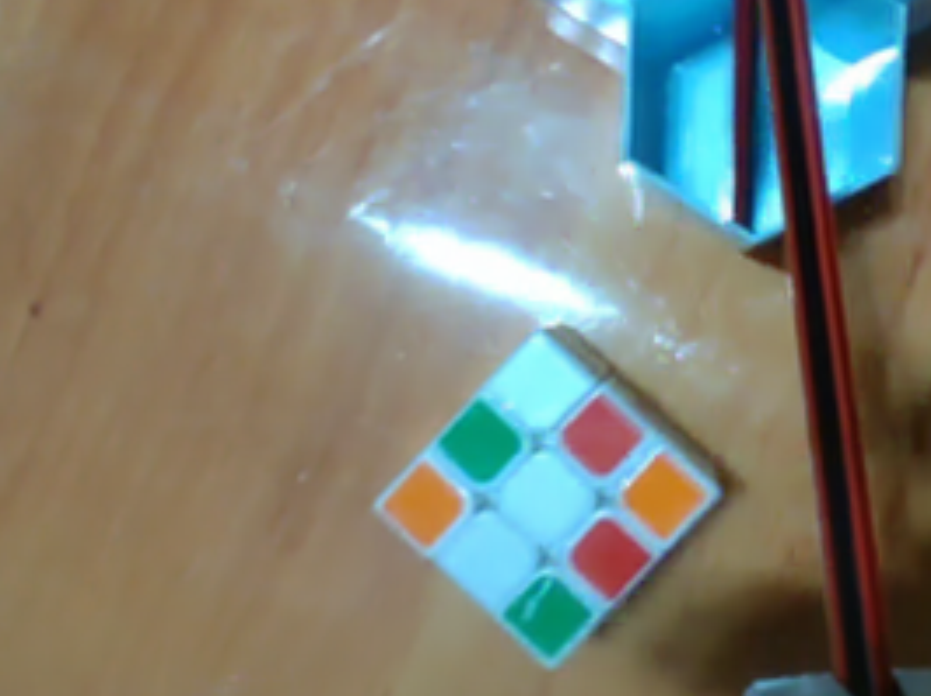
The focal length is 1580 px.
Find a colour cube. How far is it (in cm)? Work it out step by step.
Location: (551, 498)
Opposite edges: (464, 590), (643, 399)
Span in the image = sqrt((643 - 464)^2 + (590 - 399)^2) = 262 px
Real span: about 5.8 cm
Depth = focal length * real span / span in the image = 1580 * 5.8 / 262 = 35.0 cm
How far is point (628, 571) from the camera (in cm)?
34.9
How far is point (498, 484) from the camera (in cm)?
35.0
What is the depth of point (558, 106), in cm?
40.1
